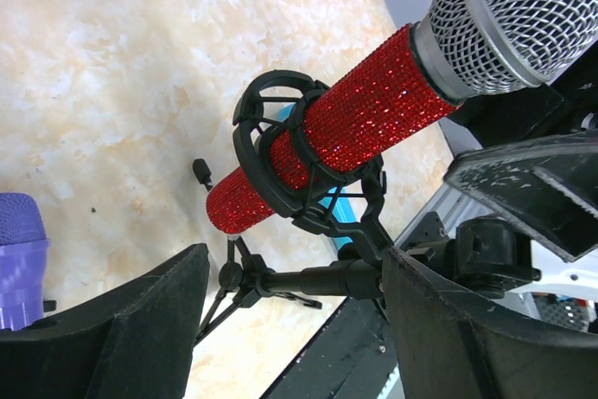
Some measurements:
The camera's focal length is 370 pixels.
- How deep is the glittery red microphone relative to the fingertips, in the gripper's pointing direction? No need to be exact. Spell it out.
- Four centimetres
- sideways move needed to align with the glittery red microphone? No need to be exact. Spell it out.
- Six centimetres to the right
